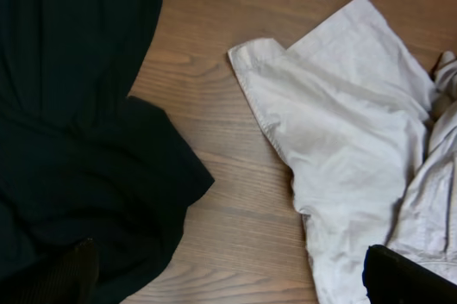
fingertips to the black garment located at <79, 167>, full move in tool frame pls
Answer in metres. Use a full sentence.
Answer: Go 0.188 m to the left, 0.091 m down and 0.229 m forward.
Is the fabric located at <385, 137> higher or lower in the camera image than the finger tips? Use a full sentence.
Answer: The fabric located at <385, 137> is higher in the camera image.
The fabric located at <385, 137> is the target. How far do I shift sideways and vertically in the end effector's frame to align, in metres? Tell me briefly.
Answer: You'd move 0.226 m to the right and 0.085 m down.
